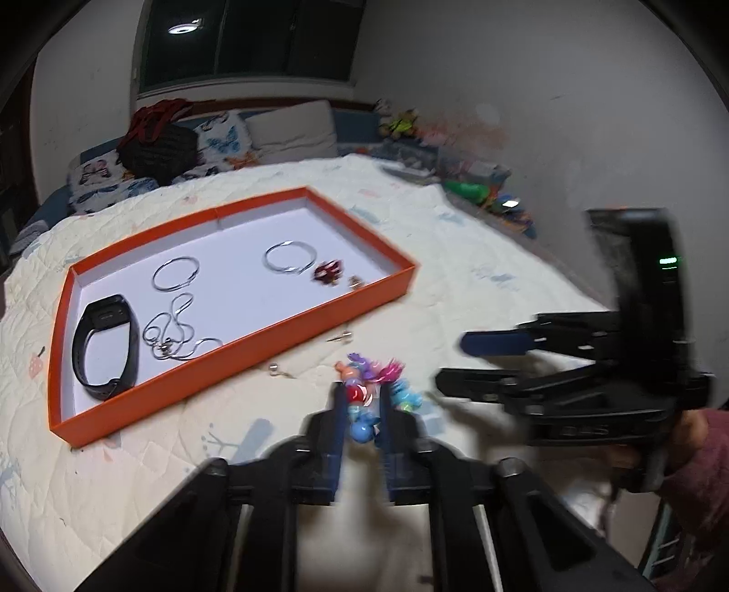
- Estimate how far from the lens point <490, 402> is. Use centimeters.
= 16.0
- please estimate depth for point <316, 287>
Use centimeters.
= 26.1
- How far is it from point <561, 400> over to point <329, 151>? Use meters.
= 2.101
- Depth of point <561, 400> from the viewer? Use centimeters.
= 12.3
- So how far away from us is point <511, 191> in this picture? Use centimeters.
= 170.9
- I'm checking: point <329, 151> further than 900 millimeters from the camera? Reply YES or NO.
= YES
